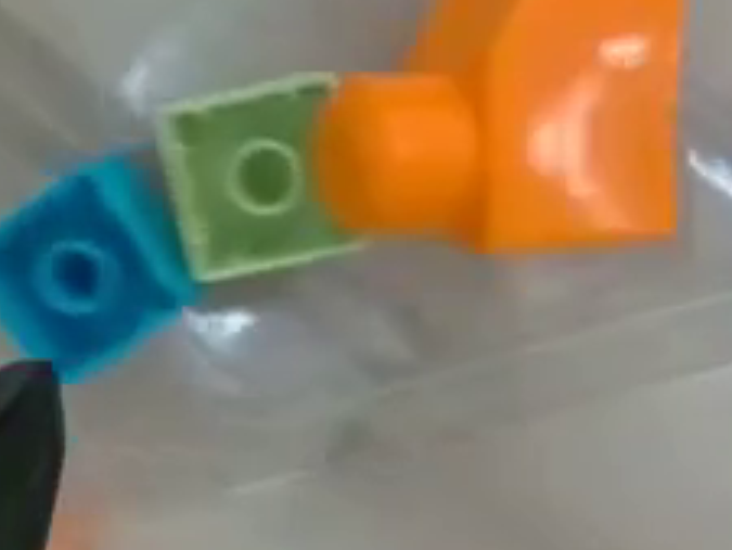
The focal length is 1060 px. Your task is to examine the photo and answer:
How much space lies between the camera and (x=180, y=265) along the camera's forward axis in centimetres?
19.5

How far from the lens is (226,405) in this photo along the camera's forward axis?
223 mm

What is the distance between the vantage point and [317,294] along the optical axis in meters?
0.219

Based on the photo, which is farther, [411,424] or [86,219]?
[411,424]

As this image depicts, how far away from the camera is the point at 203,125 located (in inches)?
7.57

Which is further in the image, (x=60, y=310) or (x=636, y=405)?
(x=636, y=405)

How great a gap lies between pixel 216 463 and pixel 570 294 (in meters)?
0.082

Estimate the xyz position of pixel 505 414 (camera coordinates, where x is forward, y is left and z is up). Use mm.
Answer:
(222, -29, -29)

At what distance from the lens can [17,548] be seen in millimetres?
94

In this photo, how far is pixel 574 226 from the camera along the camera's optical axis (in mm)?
170

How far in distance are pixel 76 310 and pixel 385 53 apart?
0.078m

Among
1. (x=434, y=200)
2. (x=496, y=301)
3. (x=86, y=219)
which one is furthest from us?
(x=496, y=301)

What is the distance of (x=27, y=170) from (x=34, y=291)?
3.2 cm

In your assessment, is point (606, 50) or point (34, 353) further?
point (34, 353)

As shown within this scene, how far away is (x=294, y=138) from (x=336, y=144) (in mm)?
21

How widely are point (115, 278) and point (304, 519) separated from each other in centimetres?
6.9

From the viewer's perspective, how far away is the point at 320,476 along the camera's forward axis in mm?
225

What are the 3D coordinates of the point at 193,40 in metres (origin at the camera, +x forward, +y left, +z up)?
(0.210, 0.035, 0.047)

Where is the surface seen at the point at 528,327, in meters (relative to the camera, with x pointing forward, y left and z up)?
(0.218, -0.033, -0.010)

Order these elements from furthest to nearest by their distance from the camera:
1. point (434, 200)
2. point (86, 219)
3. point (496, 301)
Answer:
point (496, 301) > point (86, 219) > point (434, 200)

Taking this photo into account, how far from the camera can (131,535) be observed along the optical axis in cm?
22.8

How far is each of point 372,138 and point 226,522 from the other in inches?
4.02

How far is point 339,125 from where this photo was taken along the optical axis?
169 mm
